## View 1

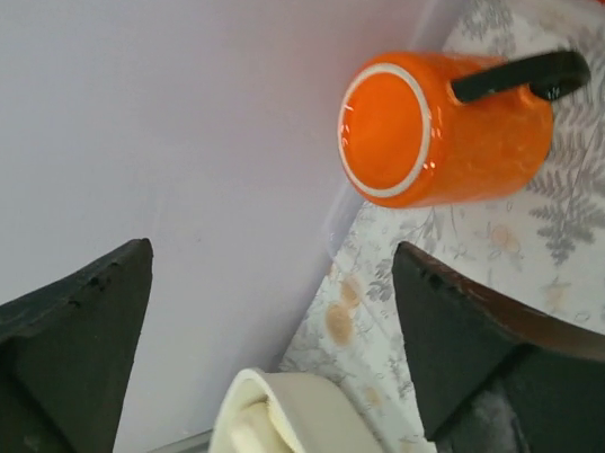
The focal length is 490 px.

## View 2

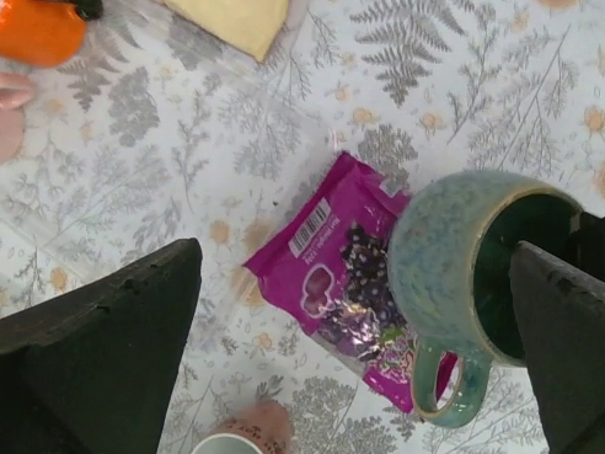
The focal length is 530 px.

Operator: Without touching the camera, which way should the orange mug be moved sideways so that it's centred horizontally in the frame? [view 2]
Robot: right
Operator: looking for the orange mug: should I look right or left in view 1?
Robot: right
